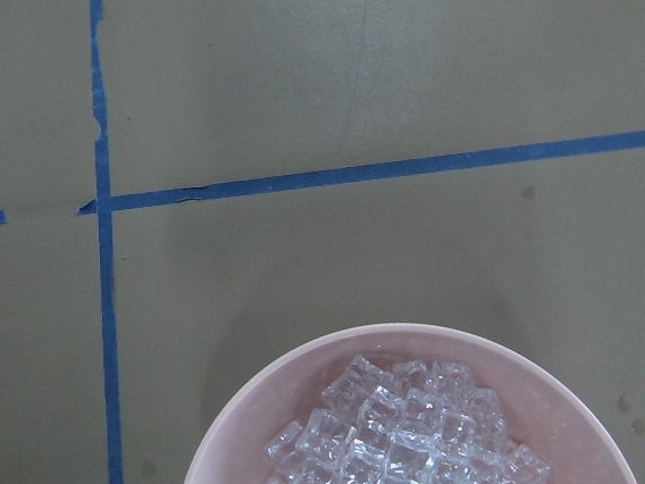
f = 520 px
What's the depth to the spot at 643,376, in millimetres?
314 millimetres
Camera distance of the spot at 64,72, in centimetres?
36.8 centimetres
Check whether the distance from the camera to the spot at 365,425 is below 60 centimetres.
yes
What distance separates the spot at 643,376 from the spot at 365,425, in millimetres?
171 millimetres
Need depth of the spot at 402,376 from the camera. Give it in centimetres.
28.5 centimetres
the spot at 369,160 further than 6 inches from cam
yes
